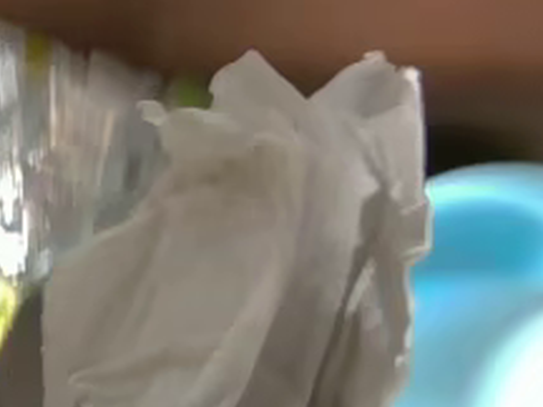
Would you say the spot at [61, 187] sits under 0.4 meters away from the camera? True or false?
true
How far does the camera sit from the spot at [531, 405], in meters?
0.186 meters
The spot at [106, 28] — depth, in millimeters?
269 millimeters
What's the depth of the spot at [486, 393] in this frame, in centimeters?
19.0 centimeters
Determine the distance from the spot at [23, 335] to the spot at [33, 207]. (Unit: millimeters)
41 millimeters
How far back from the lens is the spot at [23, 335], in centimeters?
24.3 centimeters
